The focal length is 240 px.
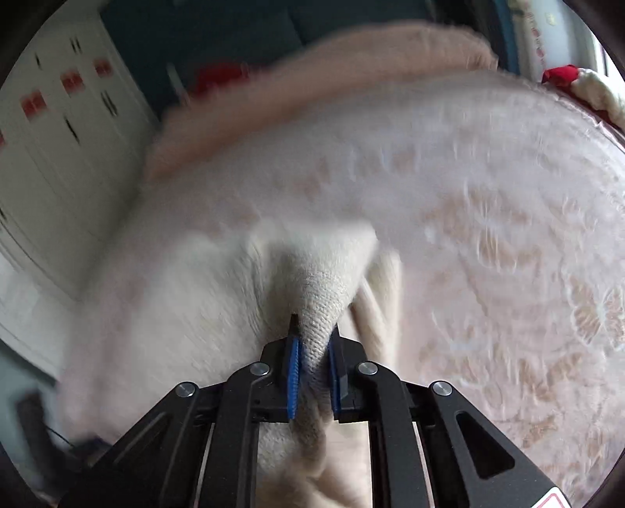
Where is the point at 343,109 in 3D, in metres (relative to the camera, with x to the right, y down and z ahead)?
(0.086, -0.438, 0.588)

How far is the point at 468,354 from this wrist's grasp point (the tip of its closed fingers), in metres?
0.131

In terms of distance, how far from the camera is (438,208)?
25.9cm

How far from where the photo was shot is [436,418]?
0.054 meters

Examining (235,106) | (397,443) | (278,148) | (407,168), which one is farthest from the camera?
(235,106)

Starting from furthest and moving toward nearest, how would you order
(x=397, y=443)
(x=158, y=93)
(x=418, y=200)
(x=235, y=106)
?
(x=158, y=93) → (x=235, y=106) → (x=418, y=200) → (x=397, y=443)

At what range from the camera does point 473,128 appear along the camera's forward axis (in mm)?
344

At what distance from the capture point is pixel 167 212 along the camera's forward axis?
0.584 metres

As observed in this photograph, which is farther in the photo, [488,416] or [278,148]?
[278,148]

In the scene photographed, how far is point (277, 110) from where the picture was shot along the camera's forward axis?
72.5 cm

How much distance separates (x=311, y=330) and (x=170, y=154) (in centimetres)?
103.4

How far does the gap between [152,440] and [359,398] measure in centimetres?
6.7

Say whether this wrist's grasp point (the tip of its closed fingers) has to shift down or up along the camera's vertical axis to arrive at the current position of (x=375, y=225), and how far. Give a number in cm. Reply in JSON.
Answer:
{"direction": "up", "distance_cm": 8.1}

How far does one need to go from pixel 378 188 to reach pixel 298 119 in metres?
0.492

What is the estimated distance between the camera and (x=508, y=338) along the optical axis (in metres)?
0.145

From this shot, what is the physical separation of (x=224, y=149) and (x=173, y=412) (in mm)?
871

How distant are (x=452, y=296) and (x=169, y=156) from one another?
1061mm

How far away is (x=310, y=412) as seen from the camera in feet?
0.324

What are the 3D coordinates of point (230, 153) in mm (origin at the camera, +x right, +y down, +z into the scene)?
(-262, -345, 678)

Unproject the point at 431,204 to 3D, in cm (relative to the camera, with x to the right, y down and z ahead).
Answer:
(14.4, -7.3, 26.8)

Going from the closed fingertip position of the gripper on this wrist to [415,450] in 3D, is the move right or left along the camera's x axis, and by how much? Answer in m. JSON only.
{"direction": "right", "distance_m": 0.024}

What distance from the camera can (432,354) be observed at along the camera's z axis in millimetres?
169

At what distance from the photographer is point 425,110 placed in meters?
0.444

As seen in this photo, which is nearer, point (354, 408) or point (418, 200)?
point (354, 408)

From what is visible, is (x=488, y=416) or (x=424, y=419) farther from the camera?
(x=488, y=416)

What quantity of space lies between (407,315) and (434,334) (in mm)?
31

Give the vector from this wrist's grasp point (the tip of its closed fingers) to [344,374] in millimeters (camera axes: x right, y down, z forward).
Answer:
(10, 3, -51)
